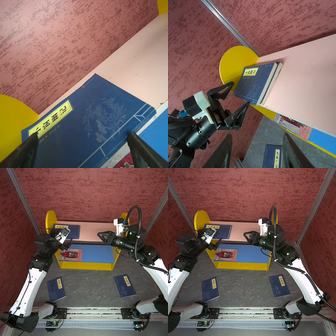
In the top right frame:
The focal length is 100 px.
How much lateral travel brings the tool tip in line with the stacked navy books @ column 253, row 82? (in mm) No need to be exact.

left: 2

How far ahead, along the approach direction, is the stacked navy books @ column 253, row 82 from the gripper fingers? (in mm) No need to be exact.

228

